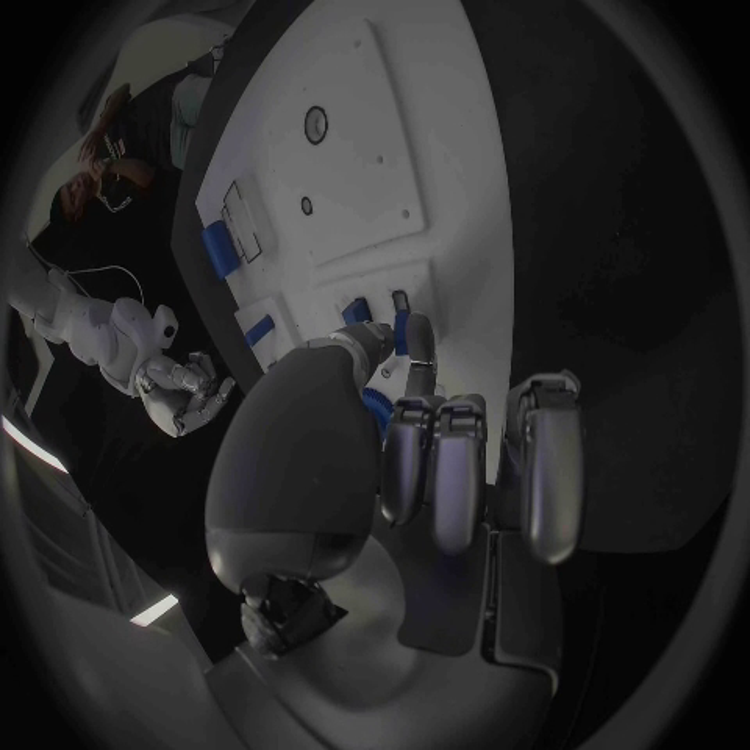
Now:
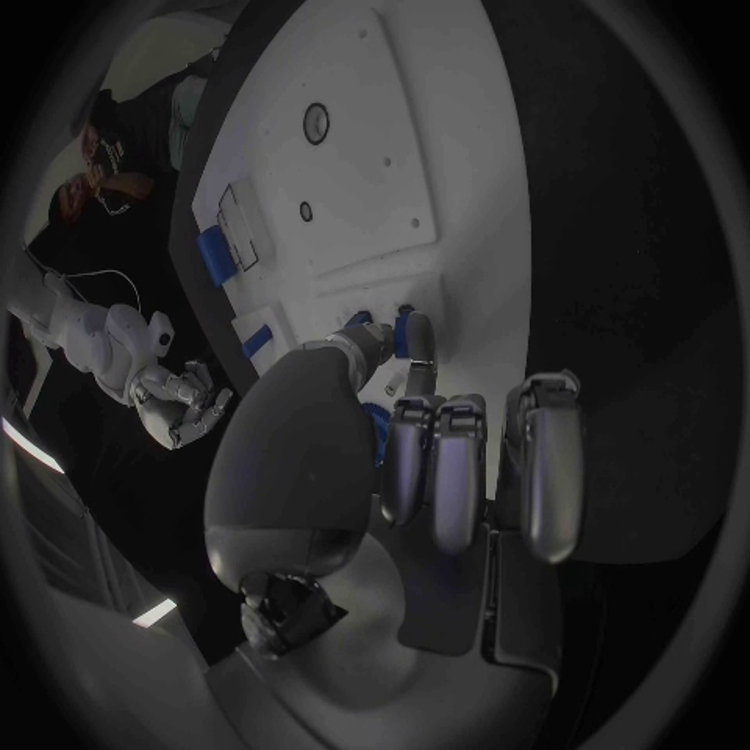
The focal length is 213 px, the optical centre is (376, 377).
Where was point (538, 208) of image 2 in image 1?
[518, 197]
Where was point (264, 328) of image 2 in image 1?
[267, 318]
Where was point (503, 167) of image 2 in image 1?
[485, 161]
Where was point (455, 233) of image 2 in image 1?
[442, 223]
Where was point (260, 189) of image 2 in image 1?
[263, 186]
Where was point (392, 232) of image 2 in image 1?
[385, 223]
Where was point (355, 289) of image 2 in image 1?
[352, 277]
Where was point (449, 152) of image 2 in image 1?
[435, 149]
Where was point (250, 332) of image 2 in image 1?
[253, 322]
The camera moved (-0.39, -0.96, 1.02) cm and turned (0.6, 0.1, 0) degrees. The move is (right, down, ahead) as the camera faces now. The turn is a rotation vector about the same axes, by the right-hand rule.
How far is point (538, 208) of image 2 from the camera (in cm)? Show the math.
Same point in image 1: (518, 197)
Lens distortion: too large to triangulate
Estimated depth ≈ 7.4 cm
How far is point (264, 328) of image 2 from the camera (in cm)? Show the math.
Same point in image 1: (267, 318)
Lens distortion: too large to triangulate
Estimated depth ≈ 23.1 cm
